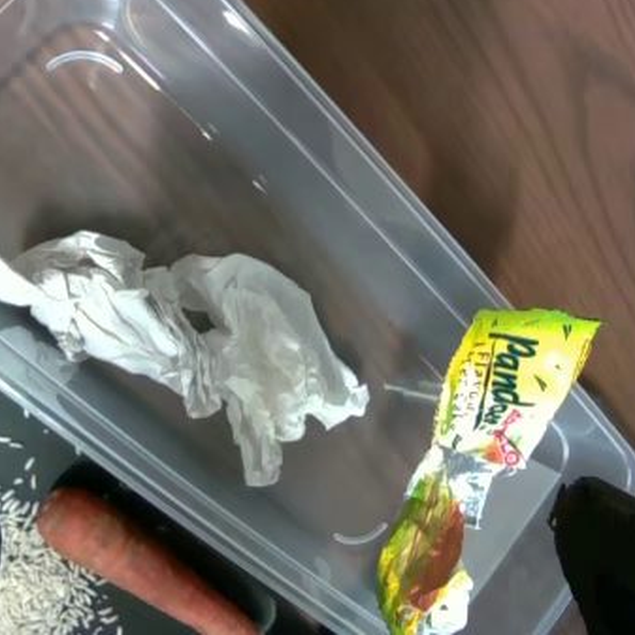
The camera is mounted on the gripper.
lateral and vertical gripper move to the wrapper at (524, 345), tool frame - 9.5 cm right, then 4.5 cm down
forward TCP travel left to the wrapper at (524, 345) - 12.7 cm
